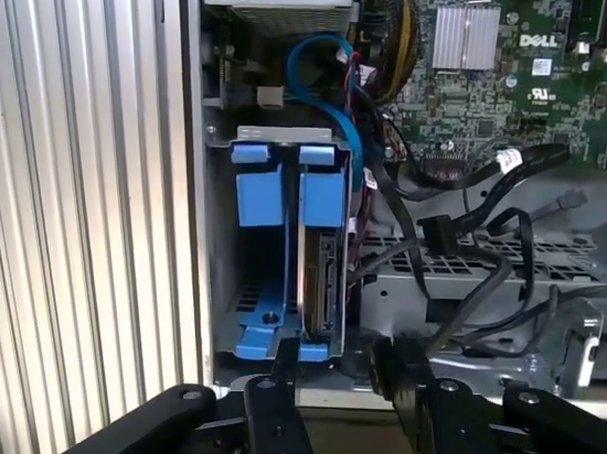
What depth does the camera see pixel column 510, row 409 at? around 10.5 cm
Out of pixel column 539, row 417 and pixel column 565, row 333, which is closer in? pixel column 539, row 417
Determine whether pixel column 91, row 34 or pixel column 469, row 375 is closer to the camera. pixel column 469, row 375
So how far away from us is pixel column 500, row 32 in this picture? around 30.5 cm
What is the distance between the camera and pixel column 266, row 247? around 35.0 cm
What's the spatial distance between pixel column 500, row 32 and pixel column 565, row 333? around 21.0 cm
